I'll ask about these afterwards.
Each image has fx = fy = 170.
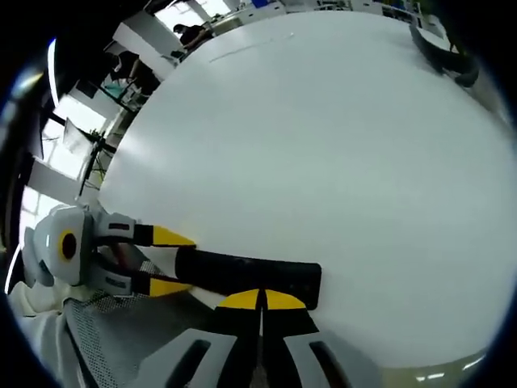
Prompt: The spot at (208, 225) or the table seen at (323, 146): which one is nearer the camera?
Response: The table seen at (323, 146)

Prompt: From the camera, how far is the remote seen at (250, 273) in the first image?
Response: 5.1 inches

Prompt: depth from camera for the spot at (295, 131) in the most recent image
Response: 6.7 inches

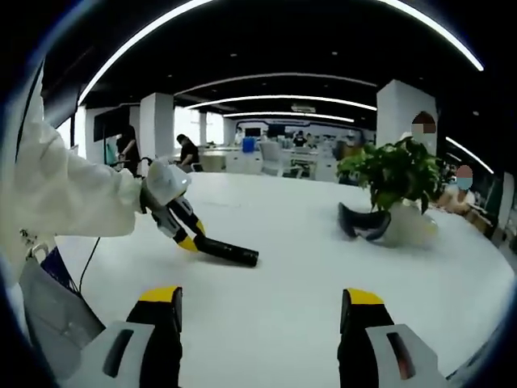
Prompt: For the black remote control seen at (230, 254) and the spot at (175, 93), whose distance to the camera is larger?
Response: The spot at (175, 93)

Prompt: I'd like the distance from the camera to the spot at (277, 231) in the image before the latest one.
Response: 5.8 inches

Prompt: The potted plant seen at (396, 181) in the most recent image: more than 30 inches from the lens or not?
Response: No

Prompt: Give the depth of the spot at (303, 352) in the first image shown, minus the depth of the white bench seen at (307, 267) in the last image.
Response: -11.3 inches

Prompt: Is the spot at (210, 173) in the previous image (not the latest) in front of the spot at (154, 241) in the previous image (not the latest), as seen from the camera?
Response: No

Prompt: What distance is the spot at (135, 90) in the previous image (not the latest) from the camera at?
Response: 52.7 inches

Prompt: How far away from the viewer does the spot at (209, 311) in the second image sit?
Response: 9.0 inches

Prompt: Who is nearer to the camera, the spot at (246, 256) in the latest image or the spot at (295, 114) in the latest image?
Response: The spot at (246, 256) in the latest image

